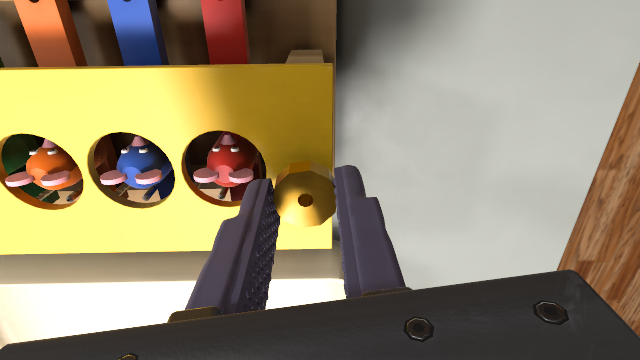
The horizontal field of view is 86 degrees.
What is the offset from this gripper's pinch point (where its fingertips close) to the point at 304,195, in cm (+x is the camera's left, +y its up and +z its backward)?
(0.1, -0.2, -0.2)

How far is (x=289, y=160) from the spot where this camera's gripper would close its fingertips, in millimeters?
25

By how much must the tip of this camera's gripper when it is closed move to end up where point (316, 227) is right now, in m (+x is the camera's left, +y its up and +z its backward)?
(-0.004, -0.021, -0.037)

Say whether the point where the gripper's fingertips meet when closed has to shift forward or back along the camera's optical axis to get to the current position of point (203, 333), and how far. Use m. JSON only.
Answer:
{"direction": "back", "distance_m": 0.090}

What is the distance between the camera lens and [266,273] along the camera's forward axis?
0.384 feet

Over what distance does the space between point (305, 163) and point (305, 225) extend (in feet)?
0.089

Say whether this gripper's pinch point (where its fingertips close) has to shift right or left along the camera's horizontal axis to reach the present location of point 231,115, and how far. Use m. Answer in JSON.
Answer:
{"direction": "left", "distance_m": 0.035}

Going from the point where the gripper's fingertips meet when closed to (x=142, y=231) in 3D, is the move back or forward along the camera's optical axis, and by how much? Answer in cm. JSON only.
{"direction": "forward", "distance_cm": 3.6}

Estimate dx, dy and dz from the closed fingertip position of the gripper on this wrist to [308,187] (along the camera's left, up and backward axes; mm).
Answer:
(-1, 2, 11)

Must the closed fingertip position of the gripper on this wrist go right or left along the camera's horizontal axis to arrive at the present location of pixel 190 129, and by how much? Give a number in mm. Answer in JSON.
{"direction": "left", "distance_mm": 55}

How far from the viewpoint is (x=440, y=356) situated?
0.052m

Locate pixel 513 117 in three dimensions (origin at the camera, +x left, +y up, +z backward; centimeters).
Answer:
(-13.6, 4.4, -24.3)

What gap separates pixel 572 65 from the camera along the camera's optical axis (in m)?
0.227

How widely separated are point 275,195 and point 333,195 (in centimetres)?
2.4

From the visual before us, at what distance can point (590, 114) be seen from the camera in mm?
243

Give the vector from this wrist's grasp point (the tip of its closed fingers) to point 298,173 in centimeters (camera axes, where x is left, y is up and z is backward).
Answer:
(0.3, 0.8, 1.4)

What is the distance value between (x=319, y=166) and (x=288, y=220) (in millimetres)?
27

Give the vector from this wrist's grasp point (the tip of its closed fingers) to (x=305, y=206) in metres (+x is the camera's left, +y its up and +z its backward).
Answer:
(0.000, -0.006, 0.006)

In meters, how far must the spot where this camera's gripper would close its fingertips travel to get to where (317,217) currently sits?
0.012

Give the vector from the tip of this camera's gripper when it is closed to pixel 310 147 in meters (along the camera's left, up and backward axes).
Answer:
(-0.001, 0.021, -0.015)
